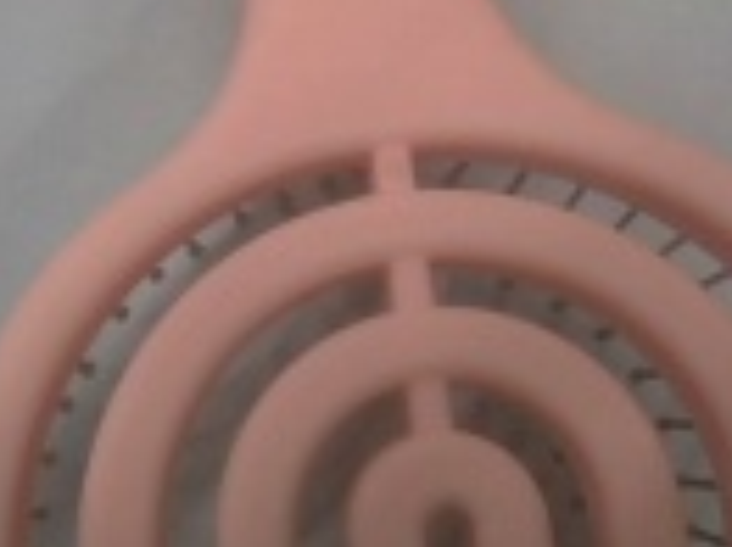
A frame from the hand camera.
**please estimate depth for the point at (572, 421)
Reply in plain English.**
I'd estimate 9.1 centimetres.

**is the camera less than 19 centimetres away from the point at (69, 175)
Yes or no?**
Yes.

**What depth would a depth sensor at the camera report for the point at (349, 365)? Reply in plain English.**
Roughly 9.1 centimetres from the viewpoint.

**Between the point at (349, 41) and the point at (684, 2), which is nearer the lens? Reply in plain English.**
That's the point at (349, 41).

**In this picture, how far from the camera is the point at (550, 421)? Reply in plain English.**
About 9.1 centimetres from the camera.

